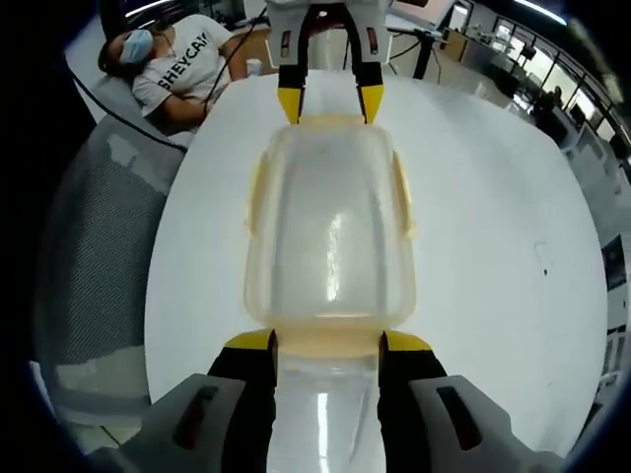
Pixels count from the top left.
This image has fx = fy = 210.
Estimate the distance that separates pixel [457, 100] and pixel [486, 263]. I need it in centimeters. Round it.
43 cm.
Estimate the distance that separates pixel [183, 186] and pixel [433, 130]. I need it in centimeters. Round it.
41 cm.
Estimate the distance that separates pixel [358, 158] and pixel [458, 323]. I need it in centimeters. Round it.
20 cm.
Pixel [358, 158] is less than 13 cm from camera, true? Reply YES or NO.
NO.
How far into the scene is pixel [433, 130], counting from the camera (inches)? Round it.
11 in.
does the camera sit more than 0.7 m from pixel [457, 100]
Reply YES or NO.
NO.
